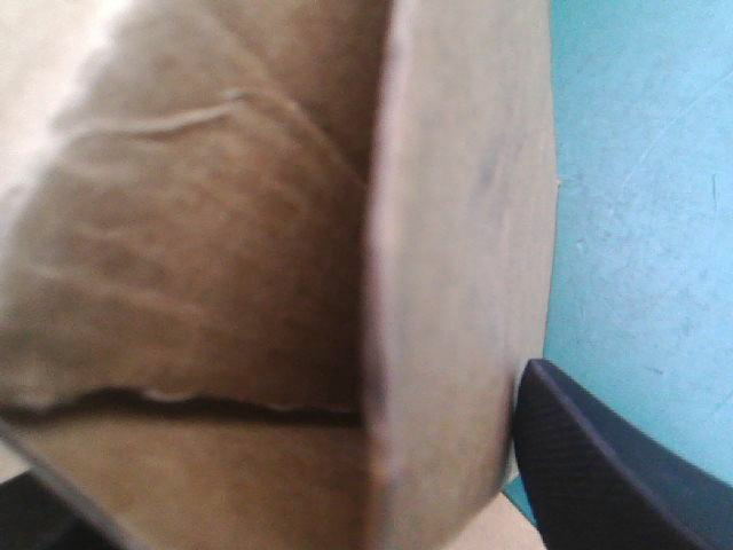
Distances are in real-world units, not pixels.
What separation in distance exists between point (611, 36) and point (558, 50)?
0.020 metres

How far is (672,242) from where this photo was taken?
0.200 m

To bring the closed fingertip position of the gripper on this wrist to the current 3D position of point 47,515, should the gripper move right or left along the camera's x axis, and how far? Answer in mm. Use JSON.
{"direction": "left", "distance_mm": 37}

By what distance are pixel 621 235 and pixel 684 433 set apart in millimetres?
69

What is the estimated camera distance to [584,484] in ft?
0.293

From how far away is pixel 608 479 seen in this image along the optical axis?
3.18 inches

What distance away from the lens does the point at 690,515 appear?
0.221ft

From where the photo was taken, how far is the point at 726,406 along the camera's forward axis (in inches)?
7.26

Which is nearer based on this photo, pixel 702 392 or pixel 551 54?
pixel 702 392

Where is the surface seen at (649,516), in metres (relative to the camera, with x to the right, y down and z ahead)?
(0.035, 0.033, 0.069)

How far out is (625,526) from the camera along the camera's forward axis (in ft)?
0.247

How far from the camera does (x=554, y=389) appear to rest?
0.103 metres

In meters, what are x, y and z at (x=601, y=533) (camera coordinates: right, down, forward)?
(0.034, 0.041, 0.083)

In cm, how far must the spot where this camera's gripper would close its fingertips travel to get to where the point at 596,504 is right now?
5.0

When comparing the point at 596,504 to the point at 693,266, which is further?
the point at 693,266

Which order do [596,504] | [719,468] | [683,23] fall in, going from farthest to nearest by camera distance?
[683,23]
[719,468]
[596,504]

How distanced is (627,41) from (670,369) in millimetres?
123

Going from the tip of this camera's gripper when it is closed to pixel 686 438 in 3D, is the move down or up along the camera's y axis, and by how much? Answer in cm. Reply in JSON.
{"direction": "down", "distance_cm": 3.0}

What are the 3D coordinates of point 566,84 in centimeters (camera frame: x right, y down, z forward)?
(7.9, -6.4, 22.3)

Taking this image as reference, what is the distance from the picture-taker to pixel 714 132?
0.662 ft

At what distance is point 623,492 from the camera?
76 millimetres

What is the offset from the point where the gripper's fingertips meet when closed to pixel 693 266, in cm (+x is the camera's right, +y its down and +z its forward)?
(11.1, -2.6, 7.4)

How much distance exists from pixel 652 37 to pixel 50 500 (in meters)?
0.235

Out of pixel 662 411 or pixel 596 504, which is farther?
pixel 662 411

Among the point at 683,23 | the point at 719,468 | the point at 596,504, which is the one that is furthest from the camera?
the point at 683,23

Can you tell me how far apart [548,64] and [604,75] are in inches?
0.91

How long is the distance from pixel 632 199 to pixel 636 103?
3.7 cm
